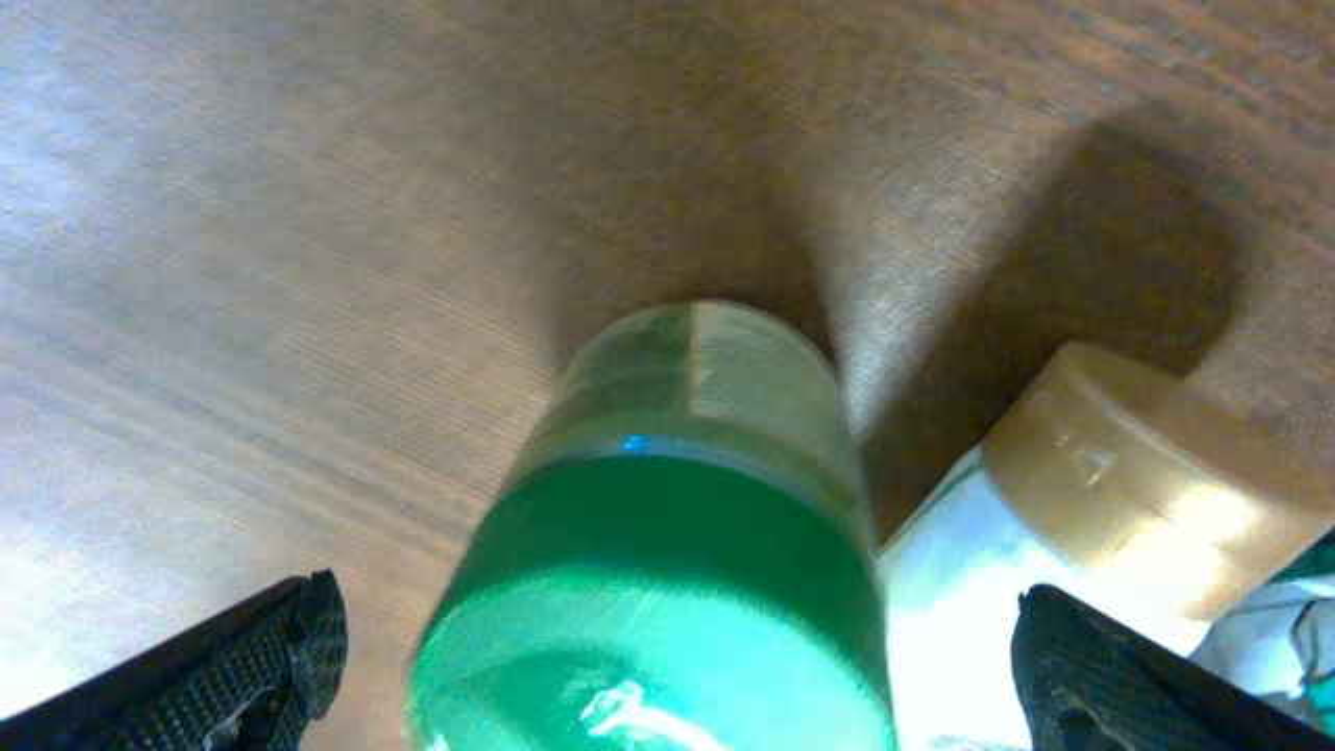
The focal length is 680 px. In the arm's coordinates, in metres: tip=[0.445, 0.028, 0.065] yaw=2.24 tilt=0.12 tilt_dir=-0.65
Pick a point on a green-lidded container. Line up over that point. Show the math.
Green-lidded container: pixel (656, 624)
Where the gripper would land: (660, 621)
Gap right in the picture ≈ 0.001 m
Gap up in the picture ≈ 0.012 m
Picture right, in the arm's axes = (cos(yaw), sin(yaw)) = (cos(2.24), sin(2.24)) = (-0.620, 0.784)
Picture up, in the arm's axes = (-sin(yaw), cos(yaw)) = (-0.784, -0.620)
Move = gap right × picture right + gap up × picture up = 0.001 × (-0.620, 0.784) + 0.012 × (-0.784, -0.620) = (-0.010, -0.007) m
New position = tip + move = (0.445, 0.028) + (-0.010, -0.007) = (0.435, 0.021) m
Length of the move = √((-0.010)² + (-0.007)²) = 0.012 m
Already lined up (within 0.02 m)? 0.012 < 0.02, so yes
